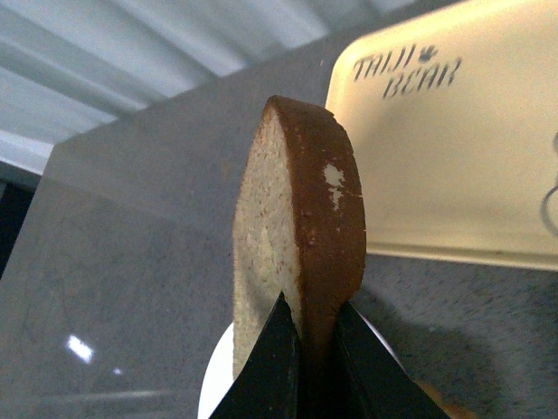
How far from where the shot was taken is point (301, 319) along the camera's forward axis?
0.250 ft

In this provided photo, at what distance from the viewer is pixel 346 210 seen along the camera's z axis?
81mm

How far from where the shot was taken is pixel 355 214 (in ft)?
0.27

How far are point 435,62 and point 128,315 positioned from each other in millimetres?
476

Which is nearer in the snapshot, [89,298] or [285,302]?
[285,302]

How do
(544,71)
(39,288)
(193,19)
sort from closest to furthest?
1. (544,71)
2. (193,19)
3. (39,288)

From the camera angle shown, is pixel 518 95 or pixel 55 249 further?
pixel 55 249

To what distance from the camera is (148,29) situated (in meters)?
0.48

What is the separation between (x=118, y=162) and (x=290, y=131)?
26.07 inches

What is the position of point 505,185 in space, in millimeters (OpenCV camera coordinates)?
(147, -16, 230)

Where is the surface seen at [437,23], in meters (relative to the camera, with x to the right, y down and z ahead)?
(0.135, -0.159, 0.304)

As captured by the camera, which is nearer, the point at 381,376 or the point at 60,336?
the point at 381,376

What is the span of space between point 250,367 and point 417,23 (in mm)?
341

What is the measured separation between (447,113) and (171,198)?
372 mm

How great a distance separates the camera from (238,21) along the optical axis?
0.43m

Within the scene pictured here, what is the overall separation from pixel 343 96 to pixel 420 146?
102 millimetres

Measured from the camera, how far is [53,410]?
55.1 cm

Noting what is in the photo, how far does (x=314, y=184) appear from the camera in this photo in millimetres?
81

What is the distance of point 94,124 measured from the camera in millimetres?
810

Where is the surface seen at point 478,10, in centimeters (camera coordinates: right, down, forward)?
(15.9, -15.8, 28.3)

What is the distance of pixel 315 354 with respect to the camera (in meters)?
0.08

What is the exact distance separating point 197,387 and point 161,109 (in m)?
0.45

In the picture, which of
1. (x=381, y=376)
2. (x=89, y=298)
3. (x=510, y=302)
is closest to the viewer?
(x=381, y=376)
